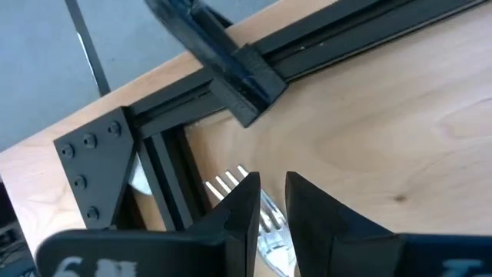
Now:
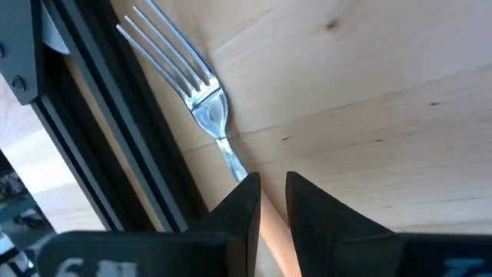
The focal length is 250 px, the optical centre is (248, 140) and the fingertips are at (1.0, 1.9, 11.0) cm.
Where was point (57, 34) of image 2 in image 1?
[142, 176]
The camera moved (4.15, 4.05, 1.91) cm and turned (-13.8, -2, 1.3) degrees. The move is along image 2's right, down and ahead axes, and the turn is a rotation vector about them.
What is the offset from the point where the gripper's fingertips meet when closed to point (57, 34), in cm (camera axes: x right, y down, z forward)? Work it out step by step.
In image 1: (142, 176)
Lens distortion: small
Without the rotation = (142, 176) rotated by (13.8, 2, -1.3) degrees = (153, 118)
Disparity in x = 153 - 57 = 96 px
Pixels from centre = 153 - 248 = -95 px
Depth = (focal length × move right - pixels from centre × move ahead) / disparity = (250 × 4.15 - (-95) × 1.91) / 96 = (1037.5 - (-181.45)) / 96 = 1218.95 / 96 = 12.7 cm
Right of the camera ≈ -9.9 cm
Down from the camera ≈ -5.5 cm
From the fingertips = (right, down, depth) - fingertips = (-9.9, -5.5, 12.7) - (1.0, 1.9, 11.0) = (-10.9, -7.4, 1.7) cm
If I closed now, would that point be between the fingertips? no
